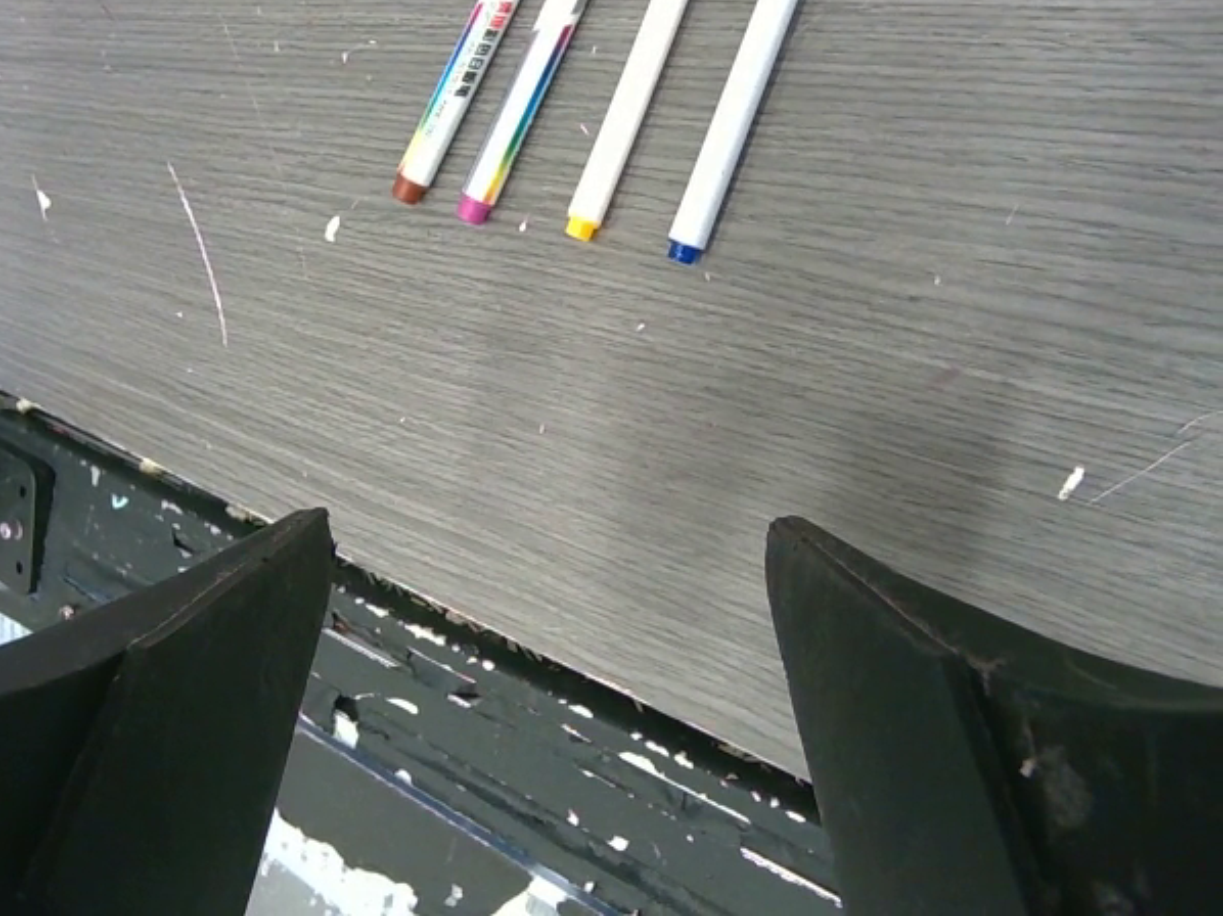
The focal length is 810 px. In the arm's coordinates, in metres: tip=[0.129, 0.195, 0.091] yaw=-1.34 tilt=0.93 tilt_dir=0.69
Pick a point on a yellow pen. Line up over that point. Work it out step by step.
Yellow pen: pixel (635, 88)
Going straight down, the gripper lands at: (706, 480)
Error right in the picture ≈ -0.017 m
Error up in the picture ≈ 0.105 m
Picture right, in the arm's axes = (cos(yaw), sin(yaw)) = (cos(-1.34), sin(-1.34)) = (0.229, -0.973)
Picture up, in the arm's axes = (-sin(yaw), cos(yaw)) = (0.973, 0.229)
Move = error right × picture right + error up × picture up = -0.017 × (0.229, -0.973) + 0.105 × (0.973, 0.229) = (0.098, 0.041) m
Goal = tip + move = (0.129, 0.195) + (0.098, 0.041) = (0.227, 0.236) m
Distance to move = √(0.098² + 0.041²) = 0.106 m
Lined up before moving (within 0.02 m)? 0.106 ≥ 0.02, so no
